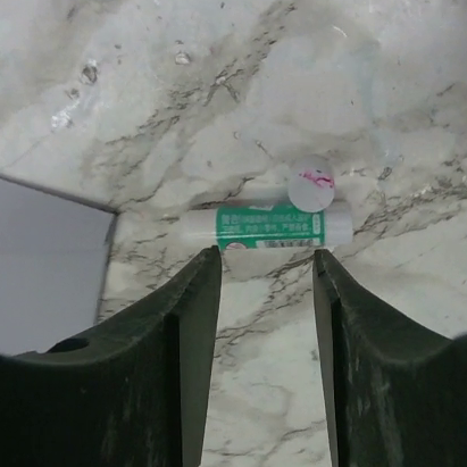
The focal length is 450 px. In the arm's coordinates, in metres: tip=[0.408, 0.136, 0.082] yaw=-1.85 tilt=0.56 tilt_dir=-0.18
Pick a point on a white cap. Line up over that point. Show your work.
White cap: at (310, 186)
Where the gripper would land: (277, 211)
Error right in the picture ≈ 0.014 m
Error up in the picture ≈ 0.012 m
Picture right, in the arm's axes = (cos(yaw), sin(yaw)) = (cos(-1.85), sin(-1.85)) = (-0.276, -0.961)
Picture up, in the arm's axes = (-sin(yaw), cos(yaw)) = (0.961, -0.276)
Move = error right × picture right + error up × picture up = 0.014 × (-0.276, -0.961) + 0.012 × (0.961, -0.276) = (0.008, -0.017) m
Target = tip + move = (0.408, 0.136) + (0.008, -0.017) = (0.416, 0.119) m
Distance to move = √(0.008² + (-0.017)²) = 0.019 m
Lined up before moving (within 0.02 m)? 0.019 < 0.02, so yes
